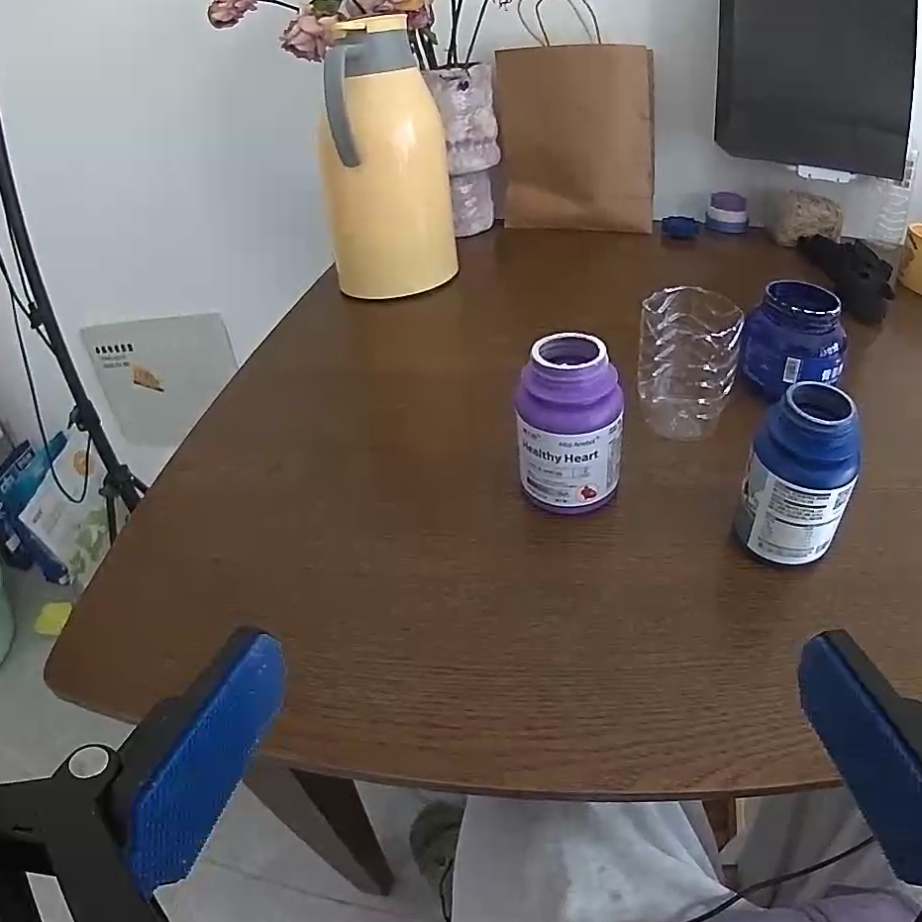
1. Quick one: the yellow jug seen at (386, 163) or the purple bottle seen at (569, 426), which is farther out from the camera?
The yellow jug
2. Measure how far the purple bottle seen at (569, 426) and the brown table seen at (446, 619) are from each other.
Approximately 13 centimeters
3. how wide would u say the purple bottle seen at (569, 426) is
Approximately 6 centimeters
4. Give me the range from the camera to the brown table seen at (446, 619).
Approximately 32 centimeters
